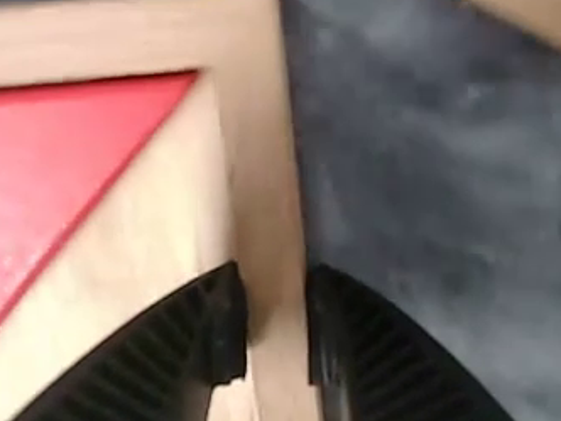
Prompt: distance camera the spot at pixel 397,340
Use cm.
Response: 10.4 centimetres.

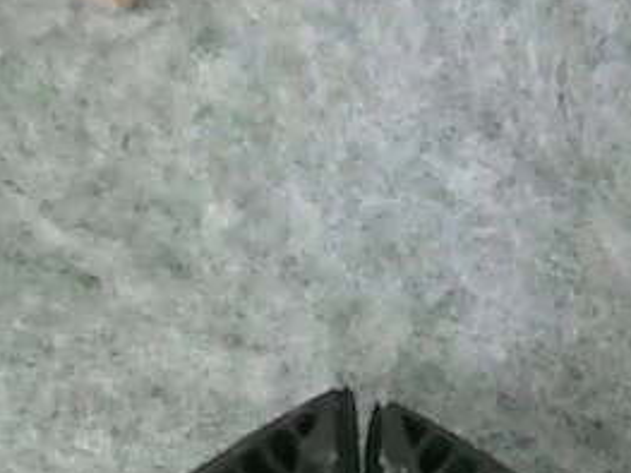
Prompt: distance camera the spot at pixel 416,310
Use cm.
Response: 13.7 centimetres.

